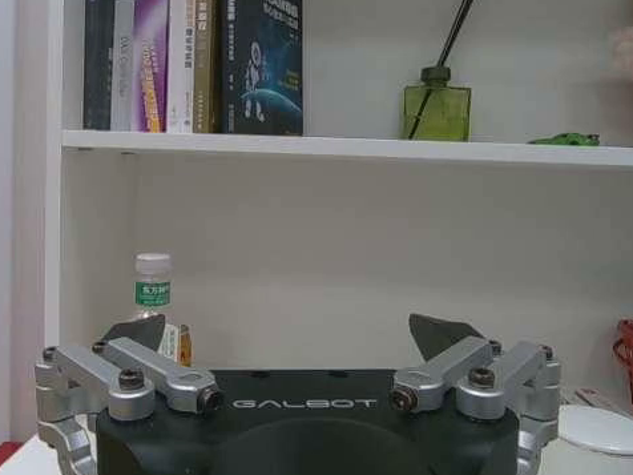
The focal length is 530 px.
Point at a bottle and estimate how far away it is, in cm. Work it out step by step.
Position in the image: (435, 107)
Opposite edges: (402, 103), (470, 103)
Apparent size = 470 − 402 = 68 px
Physical size ≈ 9.2 cm
Distance = focal length × physical size / apparent size = 530 × 9.2 / 68 = 71.7 cm
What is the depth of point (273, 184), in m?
0.798
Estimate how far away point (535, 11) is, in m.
0.742
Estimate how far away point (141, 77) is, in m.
0.637
